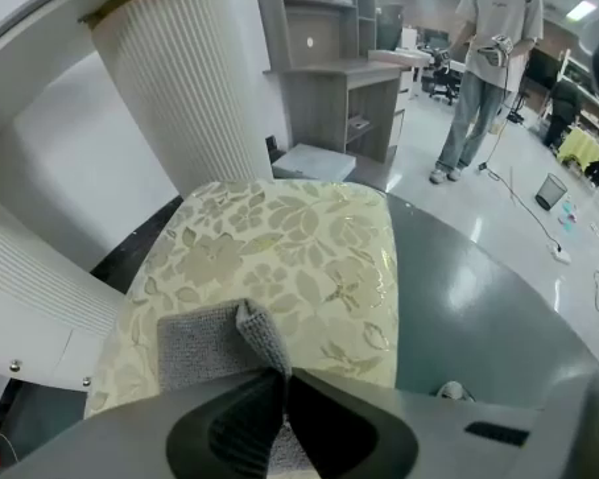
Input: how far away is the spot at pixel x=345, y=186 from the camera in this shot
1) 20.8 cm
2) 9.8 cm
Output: 1)
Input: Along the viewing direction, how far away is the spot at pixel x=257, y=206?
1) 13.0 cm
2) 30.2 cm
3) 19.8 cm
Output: 3)
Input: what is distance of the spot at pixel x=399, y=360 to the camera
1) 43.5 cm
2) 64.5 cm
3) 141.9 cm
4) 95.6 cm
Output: 1)
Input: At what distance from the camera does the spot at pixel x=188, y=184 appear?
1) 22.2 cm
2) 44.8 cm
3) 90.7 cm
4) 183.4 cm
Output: 2)
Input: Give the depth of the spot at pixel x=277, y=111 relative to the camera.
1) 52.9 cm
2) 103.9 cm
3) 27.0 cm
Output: 2)
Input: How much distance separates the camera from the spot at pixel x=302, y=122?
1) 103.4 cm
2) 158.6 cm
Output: 1)
